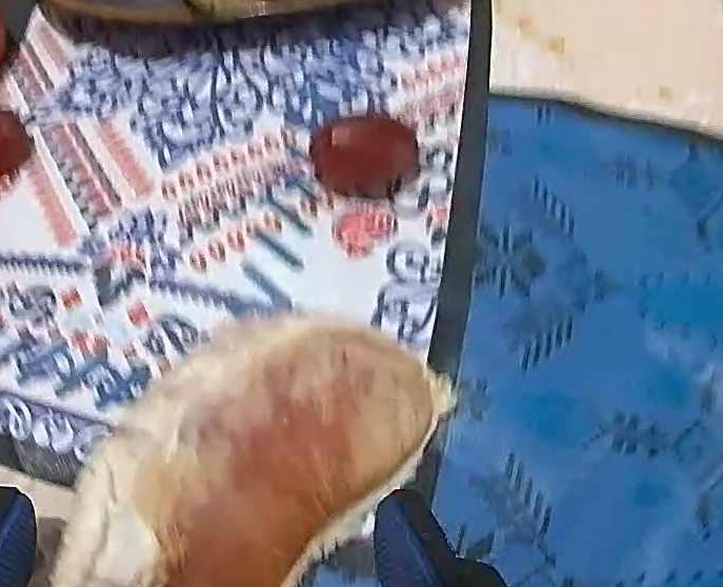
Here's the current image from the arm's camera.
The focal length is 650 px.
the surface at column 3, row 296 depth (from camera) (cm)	14
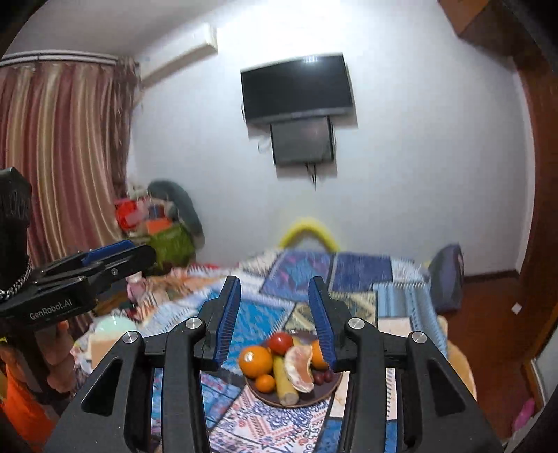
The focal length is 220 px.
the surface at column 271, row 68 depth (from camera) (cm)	117
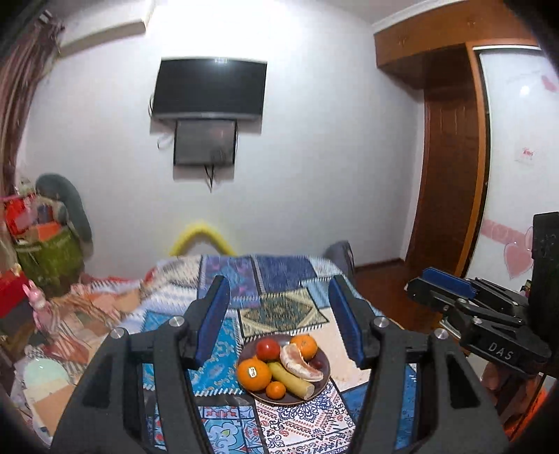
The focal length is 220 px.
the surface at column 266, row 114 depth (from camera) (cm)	134
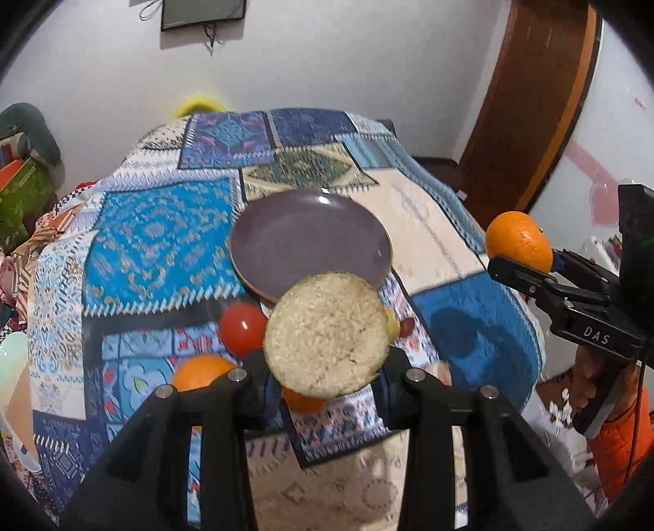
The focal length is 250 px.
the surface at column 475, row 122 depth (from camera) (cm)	163
